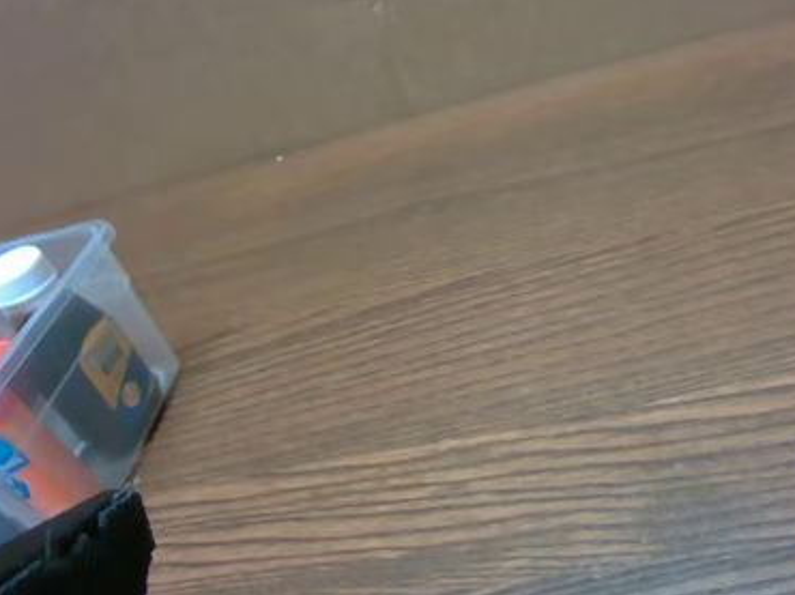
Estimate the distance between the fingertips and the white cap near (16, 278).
Around 32.1 cm.

